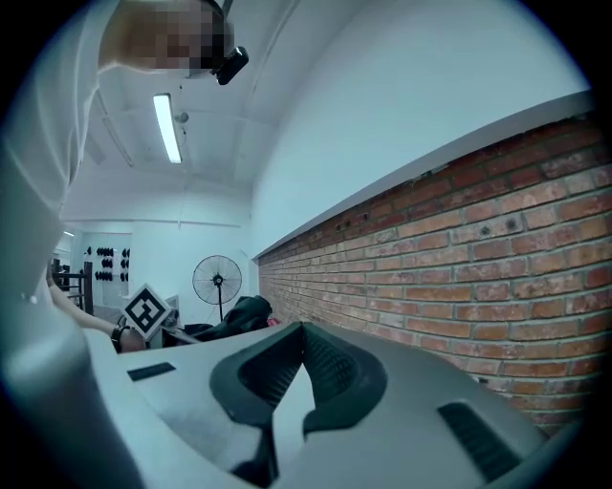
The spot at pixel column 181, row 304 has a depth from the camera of 196 cm.
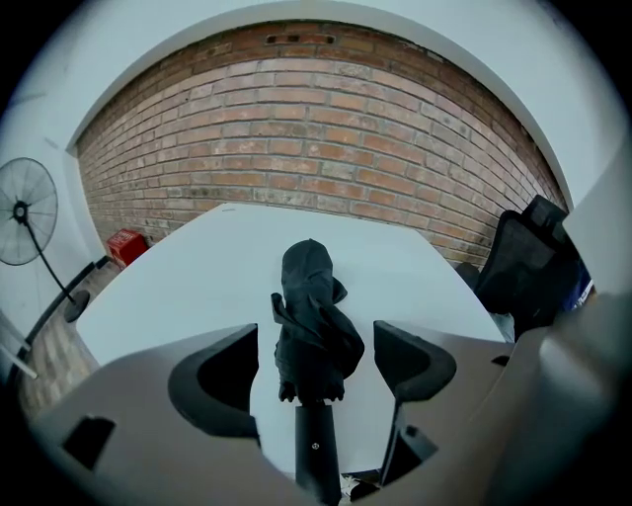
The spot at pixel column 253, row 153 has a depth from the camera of 43 cm.
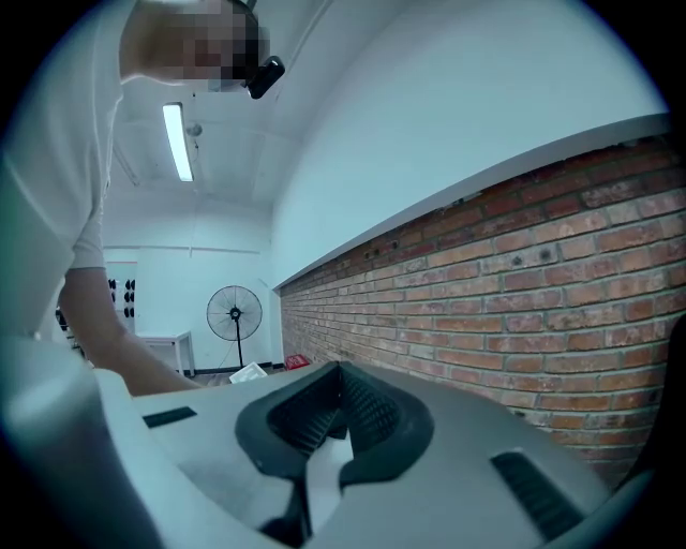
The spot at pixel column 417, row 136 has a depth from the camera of 44 cm.
